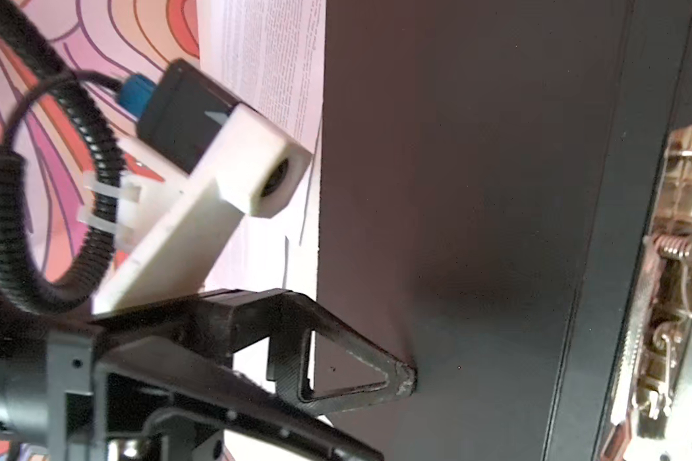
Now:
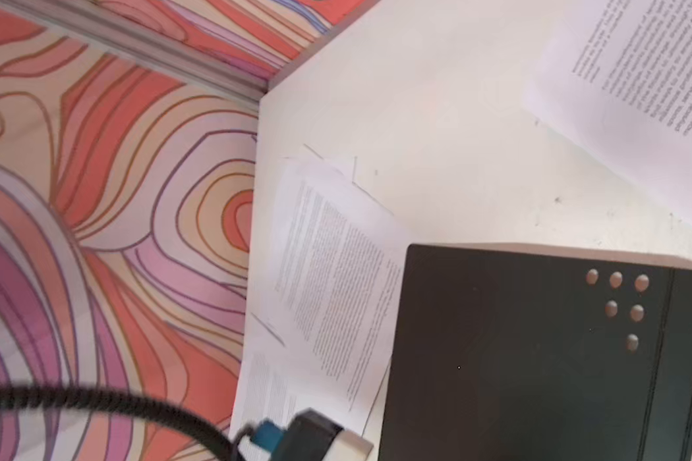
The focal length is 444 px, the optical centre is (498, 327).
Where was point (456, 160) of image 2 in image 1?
out of view
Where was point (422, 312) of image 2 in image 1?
[350, 13]
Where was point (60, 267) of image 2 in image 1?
out of view
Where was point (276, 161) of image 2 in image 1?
out of view
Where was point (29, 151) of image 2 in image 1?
out of view
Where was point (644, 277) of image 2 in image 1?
out of view
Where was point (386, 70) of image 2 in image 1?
out of view
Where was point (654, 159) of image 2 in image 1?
out of view
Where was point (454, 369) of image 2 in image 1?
[387, 75]
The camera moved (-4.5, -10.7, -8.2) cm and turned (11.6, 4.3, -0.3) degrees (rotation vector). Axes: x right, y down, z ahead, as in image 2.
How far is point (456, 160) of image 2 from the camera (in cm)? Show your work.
In image 1: out of view, so can't triangulate
Depth ≈ 35.1 cm
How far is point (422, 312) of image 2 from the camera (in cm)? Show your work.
In image 1: (350, 13)
Lens distortion: small, but non-square pixels can throw off triangulation
Depth ≈ 36.5 cm
